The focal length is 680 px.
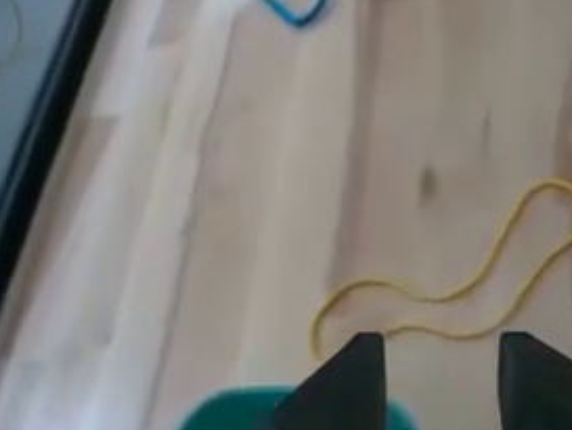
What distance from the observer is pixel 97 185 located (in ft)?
1.495

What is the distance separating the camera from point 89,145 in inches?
18.96

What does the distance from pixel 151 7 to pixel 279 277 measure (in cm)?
27.2

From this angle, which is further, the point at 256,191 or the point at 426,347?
the point at 256,191

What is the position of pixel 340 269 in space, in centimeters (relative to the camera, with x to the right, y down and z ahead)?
(2.7, 2.7, 33.1)

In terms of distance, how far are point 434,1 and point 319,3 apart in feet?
0.253

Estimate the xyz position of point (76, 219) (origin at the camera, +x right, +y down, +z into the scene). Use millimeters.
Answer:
(-130, 3, 452)

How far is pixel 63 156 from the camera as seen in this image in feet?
1.607

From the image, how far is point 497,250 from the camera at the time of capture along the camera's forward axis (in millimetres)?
293

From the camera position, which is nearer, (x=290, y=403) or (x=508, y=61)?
(x=290, y=403)

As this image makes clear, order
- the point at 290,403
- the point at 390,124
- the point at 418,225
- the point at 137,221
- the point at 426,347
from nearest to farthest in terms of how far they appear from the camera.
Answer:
the point at 290,403, the point at 426,347, the point at 418,225, the point at 390,124, the point at 137,221

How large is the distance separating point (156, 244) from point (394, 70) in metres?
0.168

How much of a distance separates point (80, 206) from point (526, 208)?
28.6cm

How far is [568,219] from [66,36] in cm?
40.4

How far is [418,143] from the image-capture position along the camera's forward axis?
34.2 centimetres

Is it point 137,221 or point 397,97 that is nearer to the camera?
point 397,97

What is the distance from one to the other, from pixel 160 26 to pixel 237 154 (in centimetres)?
15.4

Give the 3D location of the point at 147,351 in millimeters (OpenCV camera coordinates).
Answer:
(-72, 72, 369)

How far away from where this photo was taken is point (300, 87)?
1.329 ft

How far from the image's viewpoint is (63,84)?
0.514 metres

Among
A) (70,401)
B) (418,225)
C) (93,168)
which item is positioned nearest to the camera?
(418,225)

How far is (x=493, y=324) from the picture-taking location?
0.277 meters

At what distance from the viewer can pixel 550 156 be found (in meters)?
0.300
